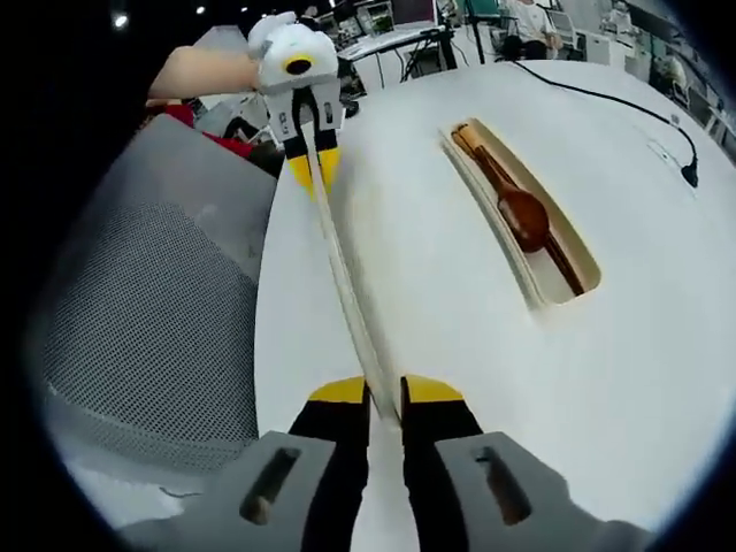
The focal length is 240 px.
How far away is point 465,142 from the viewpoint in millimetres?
232

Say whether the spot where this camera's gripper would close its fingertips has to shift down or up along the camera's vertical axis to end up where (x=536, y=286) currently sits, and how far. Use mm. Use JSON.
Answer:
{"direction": "up", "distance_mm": 45}

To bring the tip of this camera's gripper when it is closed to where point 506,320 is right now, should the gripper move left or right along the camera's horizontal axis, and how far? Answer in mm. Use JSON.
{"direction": "right", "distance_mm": 72}

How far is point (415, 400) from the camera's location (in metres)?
0.09

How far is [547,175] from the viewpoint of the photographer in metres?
0.19

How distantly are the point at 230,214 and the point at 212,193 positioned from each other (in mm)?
43

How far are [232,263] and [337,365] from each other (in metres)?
0.19

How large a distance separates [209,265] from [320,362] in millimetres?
179

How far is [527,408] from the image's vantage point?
0.11m

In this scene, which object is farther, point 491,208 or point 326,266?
point 326,266

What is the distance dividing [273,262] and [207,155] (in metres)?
0.22

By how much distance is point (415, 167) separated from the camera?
0.25 meters

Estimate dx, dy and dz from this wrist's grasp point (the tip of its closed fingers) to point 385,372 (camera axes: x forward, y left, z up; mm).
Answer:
(28, 8, -15)

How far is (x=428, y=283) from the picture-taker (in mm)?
179

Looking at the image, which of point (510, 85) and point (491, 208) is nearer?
point (491, 208)

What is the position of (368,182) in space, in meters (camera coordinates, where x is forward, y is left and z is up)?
(0.270, 0.014, 0.101)

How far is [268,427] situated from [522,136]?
405 millimetres

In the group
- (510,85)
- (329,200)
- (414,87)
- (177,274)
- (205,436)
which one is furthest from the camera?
(414,87)

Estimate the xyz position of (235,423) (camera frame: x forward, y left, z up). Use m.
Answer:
(0.164, 0.137, -0.146)

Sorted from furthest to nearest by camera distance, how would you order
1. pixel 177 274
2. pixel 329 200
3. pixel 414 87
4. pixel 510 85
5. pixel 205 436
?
1. pixel 414 87
2. pixel 510 85
3. pixel 329 200
4. pixel 177 274
5. pixel 205 436

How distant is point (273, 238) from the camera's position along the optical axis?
28.2cm

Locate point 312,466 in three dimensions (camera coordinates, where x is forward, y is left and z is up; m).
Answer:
(0.043, 0.017, -0.048)

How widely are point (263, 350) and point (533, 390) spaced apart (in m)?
0.22

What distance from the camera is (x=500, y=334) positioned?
0.459 feet

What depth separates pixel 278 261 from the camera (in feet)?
0.84

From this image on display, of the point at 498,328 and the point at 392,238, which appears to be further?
the point at 392,238

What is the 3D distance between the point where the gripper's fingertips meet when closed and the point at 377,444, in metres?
0.06
